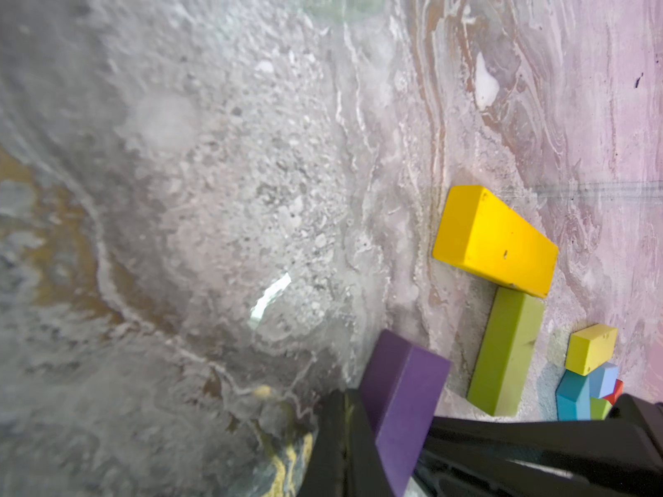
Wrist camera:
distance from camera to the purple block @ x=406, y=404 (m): 0.096
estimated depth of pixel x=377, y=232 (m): 0.098
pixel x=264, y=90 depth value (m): 0.071
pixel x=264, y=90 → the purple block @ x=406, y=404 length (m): 0.101
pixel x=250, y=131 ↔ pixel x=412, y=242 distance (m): 0.069
